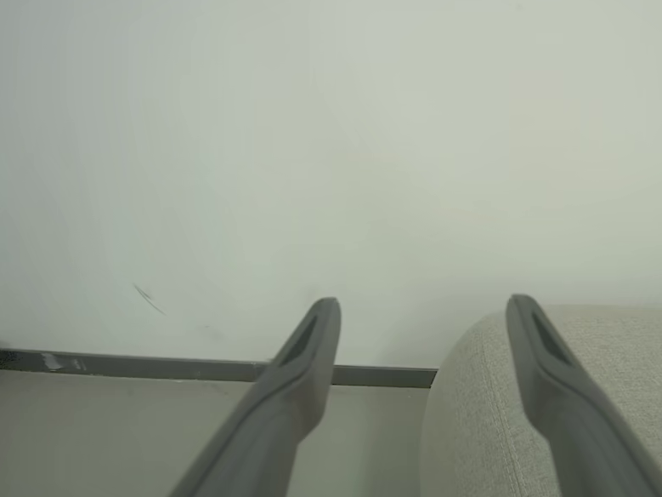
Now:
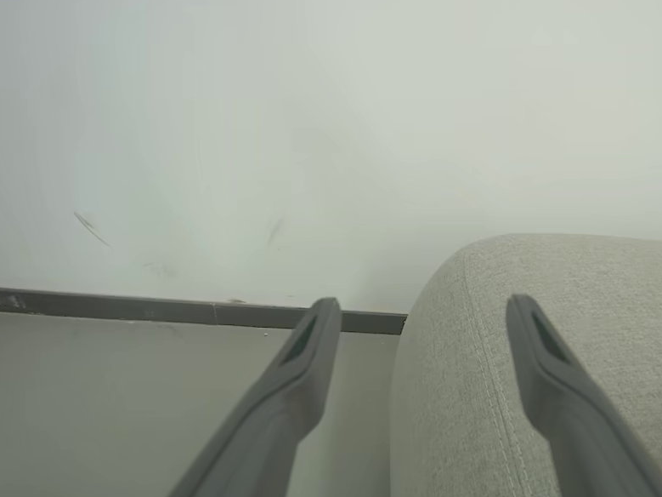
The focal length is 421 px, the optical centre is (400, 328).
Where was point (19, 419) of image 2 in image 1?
[83, 475]
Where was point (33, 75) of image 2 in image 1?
[107, 176]
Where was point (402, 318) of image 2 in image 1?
[432, 373]
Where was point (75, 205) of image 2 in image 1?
[136, 281]
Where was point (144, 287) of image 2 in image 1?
[193, 349]
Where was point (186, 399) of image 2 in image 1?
hidden
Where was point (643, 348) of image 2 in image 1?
[636, 420]
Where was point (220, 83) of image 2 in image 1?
[266, 180]
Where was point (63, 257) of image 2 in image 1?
[123, 325]
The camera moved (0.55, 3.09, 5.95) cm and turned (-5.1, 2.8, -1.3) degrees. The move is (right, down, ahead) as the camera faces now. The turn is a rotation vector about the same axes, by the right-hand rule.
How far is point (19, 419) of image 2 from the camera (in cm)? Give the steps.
Same point in image 1: (83, 475)
Lens distortion: too large to triangulate
Depth ≈ 56.0 cm
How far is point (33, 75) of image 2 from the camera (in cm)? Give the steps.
Same point in image 1: (107, 176)
Lens distortion: too large to triangulate
Depth ≈ 49.0 cm
